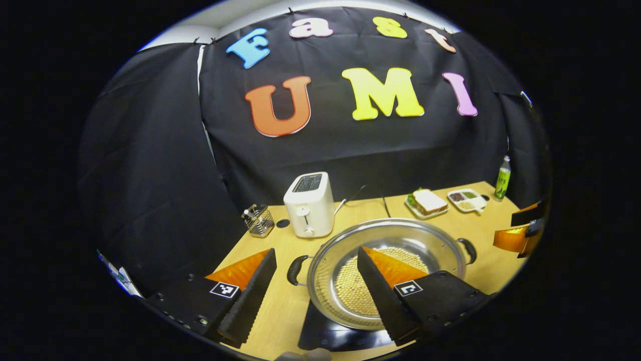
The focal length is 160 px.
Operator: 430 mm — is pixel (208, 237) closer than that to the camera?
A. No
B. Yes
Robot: A
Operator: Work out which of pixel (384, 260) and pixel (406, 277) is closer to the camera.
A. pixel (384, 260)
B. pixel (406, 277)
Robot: B
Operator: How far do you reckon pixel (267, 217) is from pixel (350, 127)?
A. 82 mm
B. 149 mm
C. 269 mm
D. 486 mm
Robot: D
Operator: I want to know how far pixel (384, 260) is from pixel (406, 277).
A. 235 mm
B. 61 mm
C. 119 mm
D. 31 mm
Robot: D
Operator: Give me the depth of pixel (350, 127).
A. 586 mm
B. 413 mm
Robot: A
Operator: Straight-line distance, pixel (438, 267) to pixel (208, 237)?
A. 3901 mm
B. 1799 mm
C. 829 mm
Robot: C
